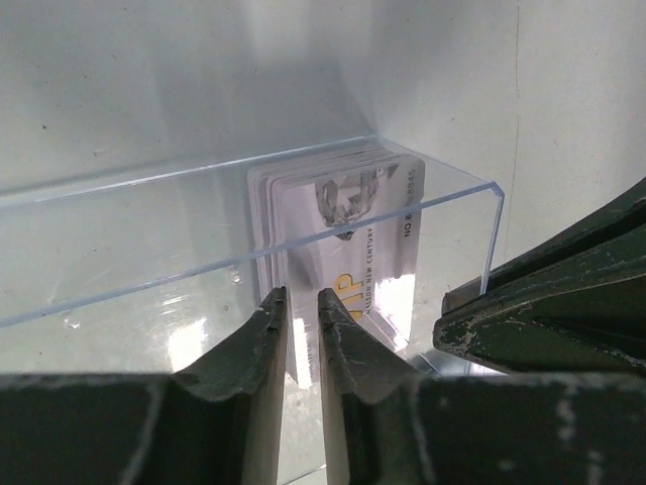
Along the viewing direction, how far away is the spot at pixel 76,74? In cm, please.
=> About 11.7 centimeters from the camera.
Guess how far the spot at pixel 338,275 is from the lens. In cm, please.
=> 15.4 centimeters, roughly.
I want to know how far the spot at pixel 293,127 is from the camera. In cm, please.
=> 15.5 centimeters.
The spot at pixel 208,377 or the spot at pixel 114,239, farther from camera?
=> Farther: the spot at pixel 114,239
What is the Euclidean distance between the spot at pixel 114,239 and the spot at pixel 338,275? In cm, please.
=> 7.7 centimeters or so.
